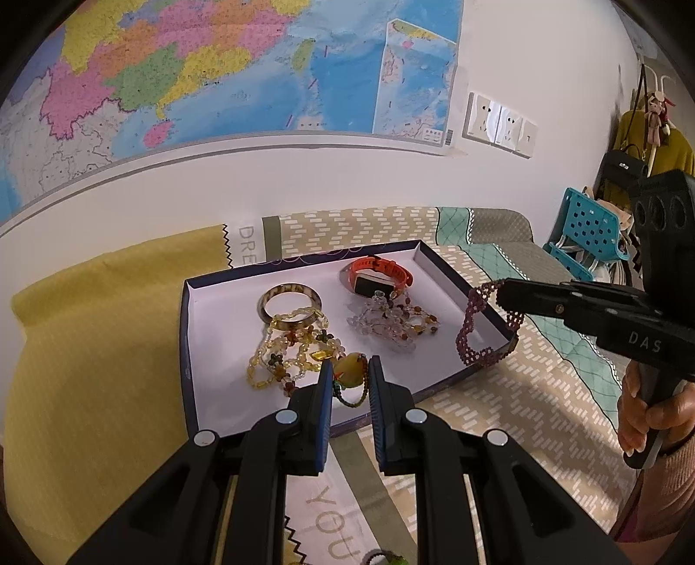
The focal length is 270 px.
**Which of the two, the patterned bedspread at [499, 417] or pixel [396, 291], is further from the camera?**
Pixel [396, 291].

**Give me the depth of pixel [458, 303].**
302 mm.

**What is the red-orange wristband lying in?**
It is lying in the shallow white box with dark edges.

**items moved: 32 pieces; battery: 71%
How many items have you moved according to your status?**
32 pieces

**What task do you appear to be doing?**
Sorting bracelets with a box

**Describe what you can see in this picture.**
A gripper holds a small beaded piece with a yellowish stone over a shallow box of bracelets on a patterned bed, while a hand at the right holds another gripper with a dark red beaded bracelet, and a colorful map hangs on the wall behind.

